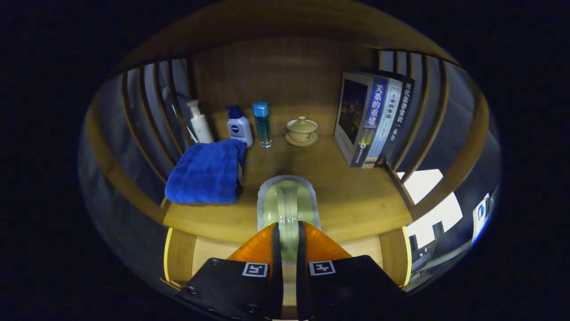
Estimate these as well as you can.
lens-to-Nivea logo at column 235, row 128 distance: 35.0 cm
the white pump bottle at column 200, row 123 distance to camera: 32.2 cm
depth at the open drawer at column 207, row 253: 25.5 cm
further back: the wooden countertop at column 351, row 191 or the saucer at column 302, row 144: The saucer
